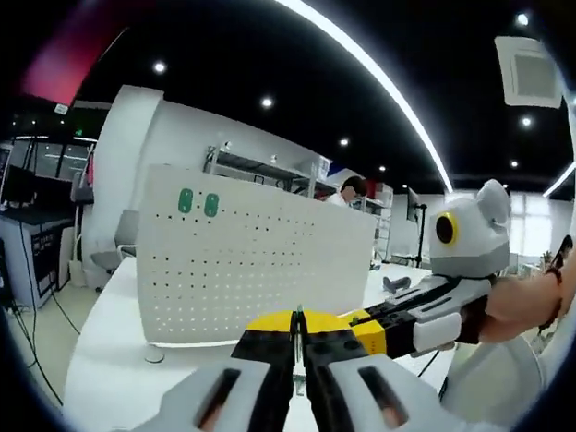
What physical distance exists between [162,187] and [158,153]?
256.2 centimetres

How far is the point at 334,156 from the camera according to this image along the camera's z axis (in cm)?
417.5

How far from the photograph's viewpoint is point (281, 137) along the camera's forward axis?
3.346 meters

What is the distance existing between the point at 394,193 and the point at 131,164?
6367 millimetres

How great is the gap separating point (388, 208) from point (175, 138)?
4988 millimetres

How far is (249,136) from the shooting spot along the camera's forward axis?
2991 mm

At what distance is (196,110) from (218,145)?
1.057 meters

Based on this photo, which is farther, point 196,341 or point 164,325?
point 196,341

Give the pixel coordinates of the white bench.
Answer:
(109,353)

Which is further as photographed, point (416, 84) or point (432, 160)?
point (432, 160)

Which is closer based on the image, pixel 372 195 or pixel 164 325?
pixel 164 325

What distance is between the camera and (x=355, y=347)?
0.060 meters

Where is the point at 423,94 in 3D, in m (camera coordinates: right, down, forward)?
(1.817, -1.666, 1.782)

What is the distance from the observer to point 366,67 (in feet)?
4.340

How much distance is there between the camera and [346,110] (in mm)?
2703

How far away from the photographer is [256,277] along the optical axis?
1.361ft

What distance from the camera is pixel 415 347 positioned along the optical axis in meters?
0.080

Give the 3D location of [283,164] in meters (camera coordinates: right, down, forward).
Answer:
(-0.077, -0.916, 3.412)
